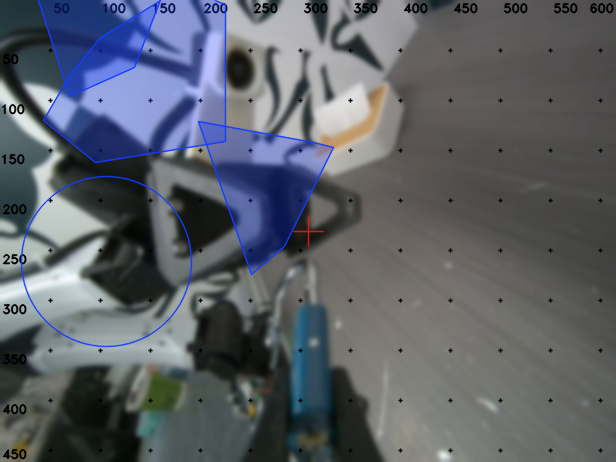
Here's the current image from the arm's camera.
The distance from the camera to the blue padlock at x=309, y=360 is 8 cm.
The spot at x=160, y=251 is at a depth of 14 cm.
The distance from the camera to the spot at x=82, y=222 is 56 cm.
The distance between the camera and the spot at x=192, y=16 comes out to 51 cm.
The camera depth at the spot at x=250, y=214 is 10 cm.
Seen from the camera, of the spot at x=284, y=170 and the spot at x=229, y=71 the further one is the spot at x=284, y=170.
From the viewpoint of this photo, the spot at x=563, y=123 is 28 cm away.
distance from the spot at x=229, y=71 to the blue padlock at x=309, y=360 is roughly 16 cm
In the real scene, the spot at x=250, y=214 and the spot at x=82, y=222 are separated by 64 cm, point to point.
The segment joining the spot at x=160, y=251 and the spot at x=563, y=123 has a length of 41 cm.
